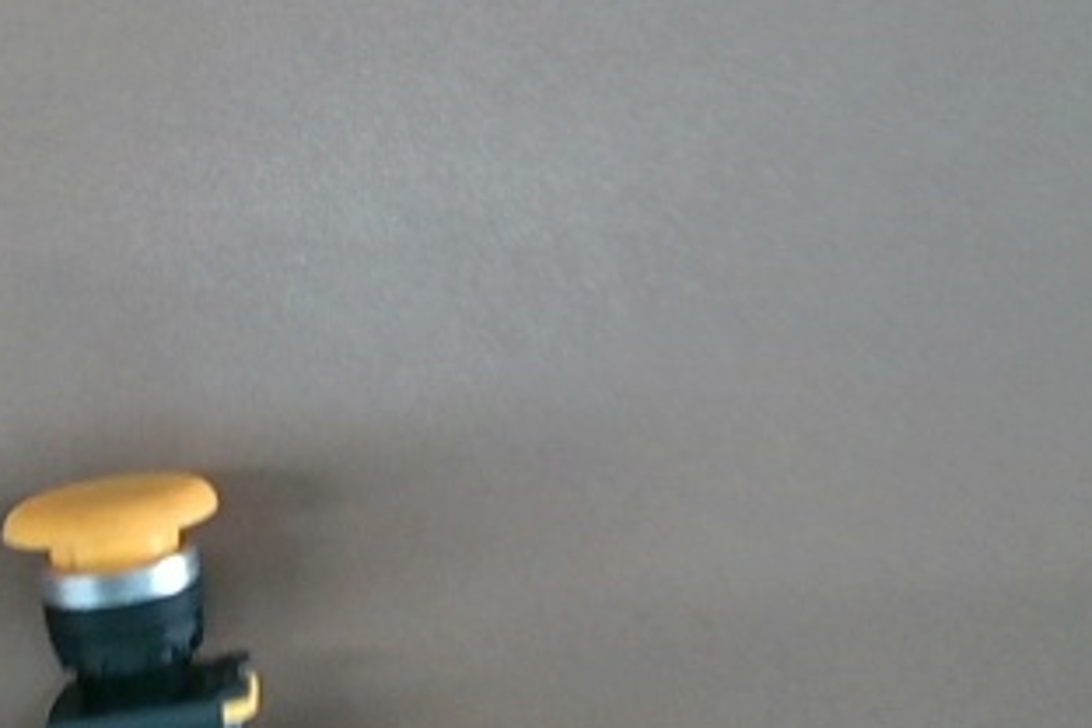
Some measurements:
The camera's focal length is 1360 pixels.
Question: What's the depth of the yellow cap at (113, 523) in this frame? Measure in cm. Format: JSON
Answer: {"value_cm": 24.6}

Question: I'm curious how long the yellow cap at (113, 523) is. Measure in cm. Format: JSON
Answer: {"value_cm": 3.9}

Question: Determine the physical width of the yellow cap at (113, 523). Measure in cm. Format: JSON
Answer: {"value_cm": 1.8}

